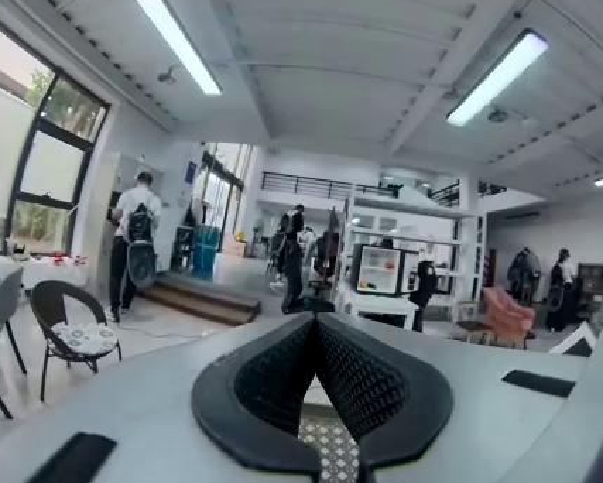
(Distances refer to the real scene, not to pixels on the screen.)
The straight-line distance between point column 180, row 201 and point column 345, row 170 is 4.0 m.
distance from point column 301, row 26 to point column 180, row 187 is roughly 3.8 m
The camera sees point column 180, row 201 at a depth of 4.1 m.
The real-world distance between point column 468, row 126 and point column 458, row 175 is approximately 1.1 m.
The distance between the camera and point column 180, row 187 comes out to 4.0 m.
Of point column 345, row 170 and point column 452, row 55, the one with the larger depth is point column 345, row 170.
